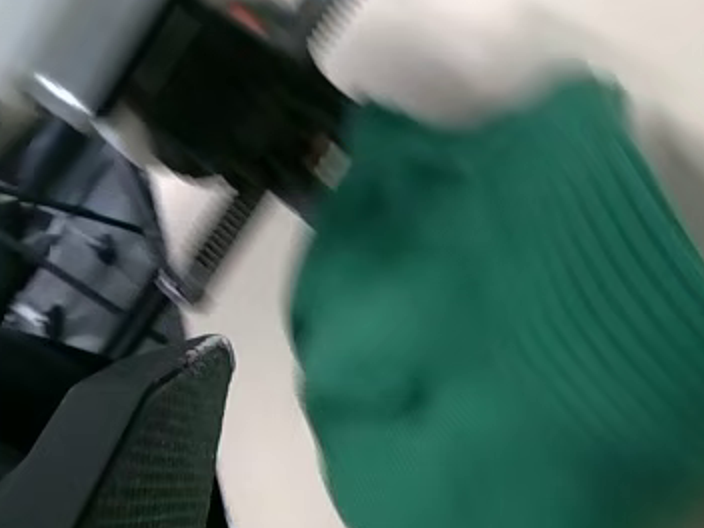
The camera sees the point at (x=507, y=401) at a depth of 14.2 centimeters.
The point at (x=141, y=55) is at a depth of 16.8 centimeters.
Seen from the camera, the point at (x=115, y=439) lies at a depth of 6.9 centimeters.
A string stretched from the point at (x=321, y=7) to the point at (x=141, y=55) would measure 5.3 centimeters.
